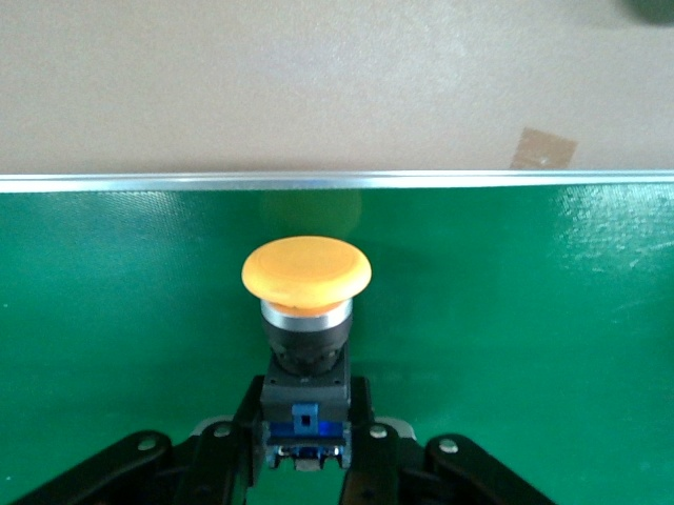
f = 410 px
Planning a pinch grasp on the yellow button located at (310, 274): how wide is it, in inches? Looks like 1.5 in.
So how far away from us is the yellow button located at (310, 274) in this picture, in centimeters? Around 12.1 cm.
